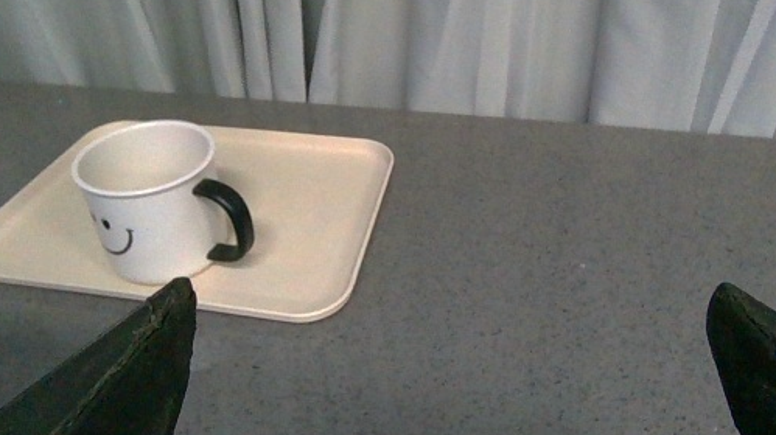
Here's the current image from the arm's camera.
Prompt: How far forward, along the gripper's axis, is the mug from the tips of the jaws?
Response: 25.5 cm

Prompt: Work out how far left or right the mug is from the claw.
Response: Left by 17.1 cm

